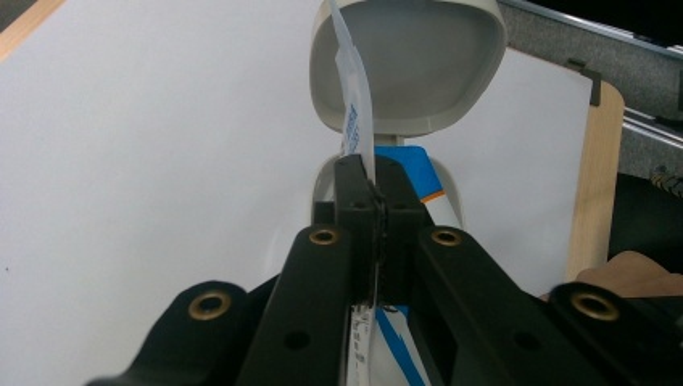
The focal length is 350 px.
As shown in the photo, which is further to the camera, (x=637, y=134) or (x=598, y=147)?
(x=637, y=134)

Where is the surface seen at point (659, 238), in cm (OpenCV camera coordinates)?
(27.1, 3.9, 29.6)

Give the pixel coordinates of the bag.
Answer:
(358,121)

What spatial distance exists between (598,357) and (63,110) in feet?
1.230

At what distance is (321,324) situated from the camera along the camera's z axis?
55 millimetres

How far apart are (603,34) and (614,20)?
64 mm

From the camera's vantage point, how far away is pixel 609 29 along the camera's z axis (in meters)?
1.163

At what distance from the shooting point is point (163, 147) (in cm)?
28.5

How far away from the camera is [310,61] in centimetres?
12.5

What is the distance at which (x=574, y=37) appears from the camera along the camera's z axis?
120.5 centimetres

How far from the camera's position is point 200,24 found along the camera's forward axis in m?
0.337

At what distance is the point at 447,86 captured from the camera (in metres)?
0.154

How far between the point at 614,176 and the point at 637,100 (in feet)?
3.603

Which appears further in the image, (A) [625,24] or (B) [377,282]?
(A) [625,24]

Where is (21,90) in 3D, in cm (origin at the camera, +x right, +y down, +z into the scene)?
(-27.3, -8.7, 29.6)

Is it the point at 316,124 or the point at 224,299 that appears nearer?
the point at 224,299

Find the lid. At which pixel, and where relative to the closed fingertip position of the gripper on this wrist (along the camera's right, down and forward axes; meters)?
(411, 68), offset (0.019, -0.054, 0.033)

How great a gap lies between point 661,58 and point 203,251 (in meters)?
1.605

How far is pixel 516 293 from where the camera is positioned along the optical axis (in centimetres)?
6.1
